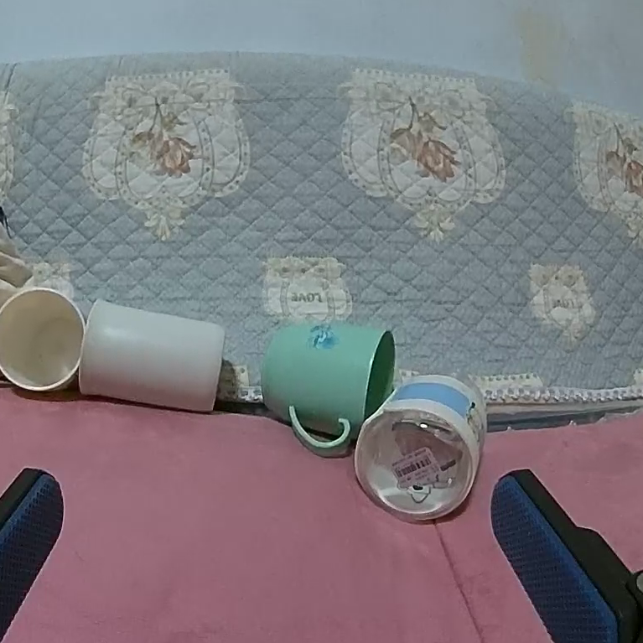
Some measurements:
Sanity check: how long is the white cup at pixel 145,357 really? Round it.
It's 4 in long.
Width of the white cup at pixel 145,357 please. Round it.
It measures about 3 in.
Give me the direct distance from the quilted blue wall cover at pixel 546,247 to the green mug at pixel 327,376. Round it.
About 13 in, straight-line.
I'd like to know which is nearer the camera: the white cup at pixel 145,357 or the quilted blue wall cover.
It's the white cup.
